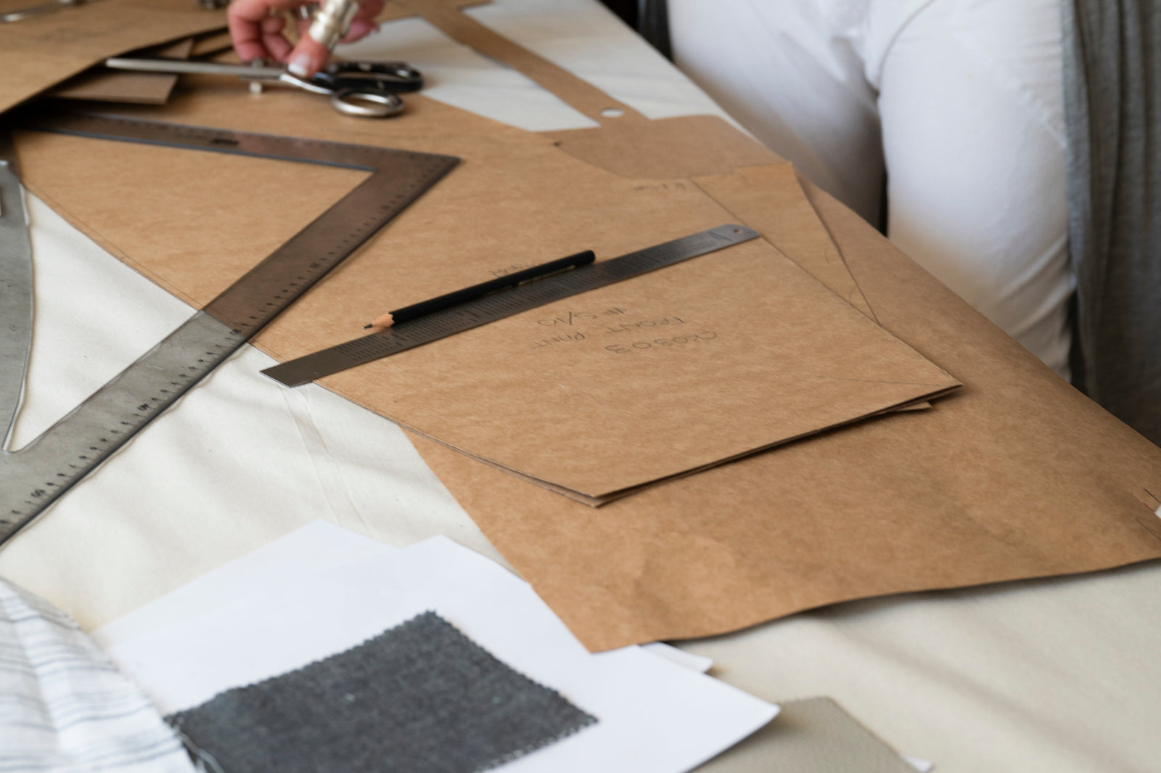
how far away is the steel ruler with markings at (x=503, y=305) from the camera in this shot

69.8 centimetres

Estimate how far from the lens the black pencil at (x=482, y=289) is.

70.2 centimetres

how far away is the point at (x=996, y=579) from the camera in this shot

52.9 centimetres

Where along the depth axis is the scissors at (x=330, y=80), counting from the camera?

98.2 centimetres

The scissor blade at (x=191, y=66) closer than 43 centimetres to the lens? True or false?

false

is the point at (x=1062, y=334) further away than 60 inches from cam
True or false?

false

